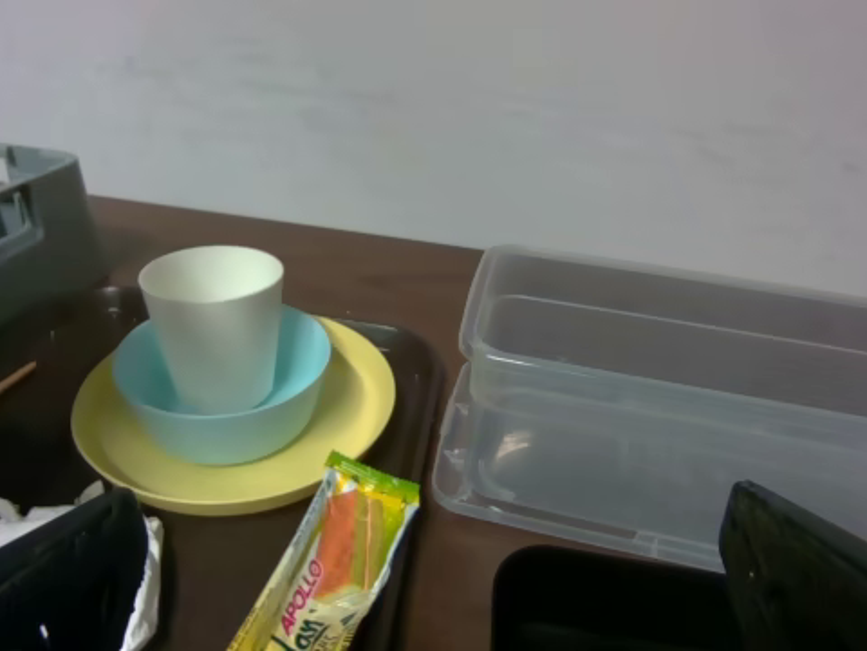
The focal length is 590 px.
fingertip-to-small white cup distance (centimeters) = 27.8
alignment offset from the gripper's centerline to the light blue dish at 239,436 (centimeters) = 9.4 left; 10.5 down
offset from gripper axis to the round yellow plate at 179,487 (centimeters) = 12.6 left; 13.2 down
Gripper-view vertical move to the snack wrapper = down
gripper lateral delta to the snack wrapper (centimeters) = 4.1 left
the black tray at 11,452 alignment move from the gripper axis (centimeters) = 22.5 left; 12.5 down
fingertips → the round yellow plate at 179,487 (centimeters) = 24.7
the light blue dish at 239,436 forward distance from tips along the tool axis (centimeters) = 17.5
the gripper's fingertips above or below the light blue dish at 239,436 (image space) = below
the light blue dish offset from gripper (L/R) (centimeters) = 9.4 left
